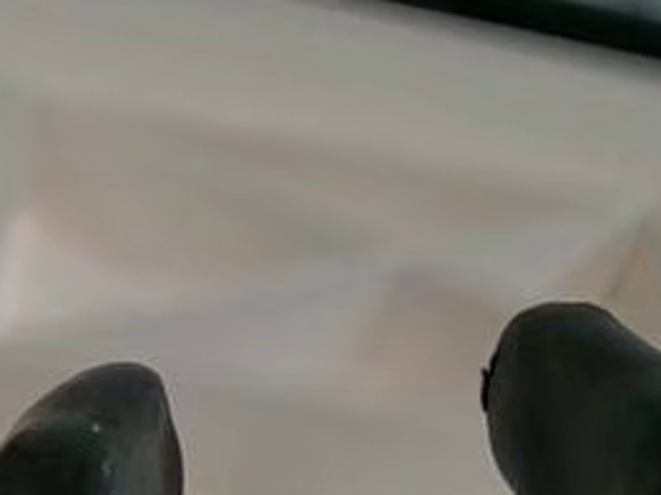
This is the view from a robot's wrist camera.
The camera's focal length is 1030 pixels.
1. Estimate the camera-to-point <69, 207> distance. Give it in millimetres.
Roughly 275 mm.
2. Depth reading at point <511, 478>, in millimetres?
Roughly 102 mm.
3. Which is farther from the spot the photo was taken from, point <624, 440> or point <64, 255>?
Point <64, 255>.
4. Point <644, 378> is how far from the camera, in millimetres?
Roughly 83 mm.
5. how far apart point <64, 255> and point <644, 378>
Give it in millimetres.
Roughly 202 mm.
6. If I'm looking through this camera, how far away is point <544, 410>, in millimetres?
Roughly 94 mm.
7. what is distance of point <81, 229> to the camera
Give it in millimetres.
Roughly 270 mm.
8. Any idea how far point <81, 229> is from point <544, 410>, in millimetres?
Roughly 197 mm.
